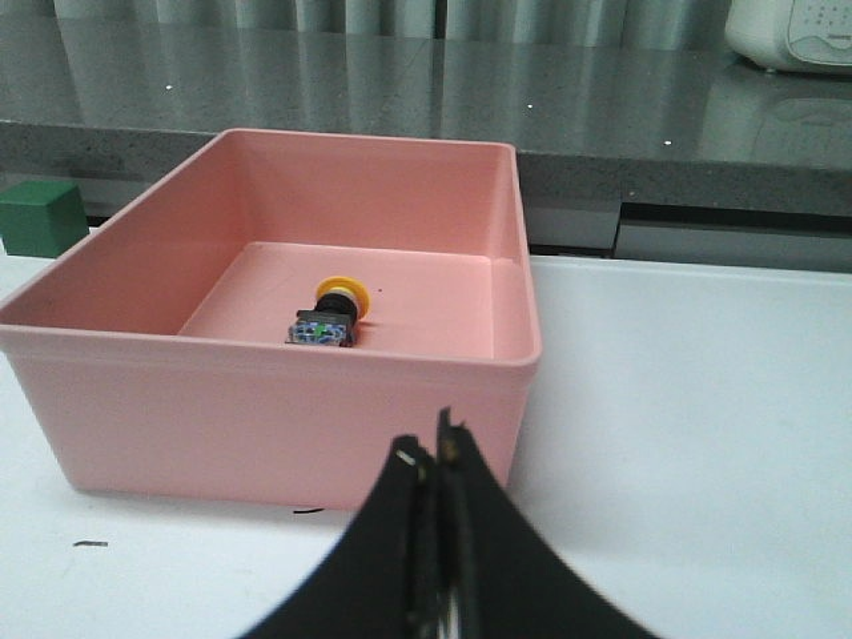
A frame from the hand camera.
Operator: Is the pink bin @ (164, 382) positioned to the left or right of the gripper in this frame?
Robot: left
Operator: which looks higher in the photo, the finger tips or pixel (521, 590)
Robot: the finger tips
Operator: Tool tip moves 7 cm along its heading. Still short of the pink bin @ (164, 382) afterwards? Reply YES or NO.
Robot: YES
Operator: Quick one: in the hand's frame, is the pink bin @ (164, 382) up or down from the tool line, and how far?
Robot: 6.0 cm down
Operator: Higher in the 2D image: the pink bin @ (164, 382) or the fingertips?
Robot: the pink bin @ (164, 382)
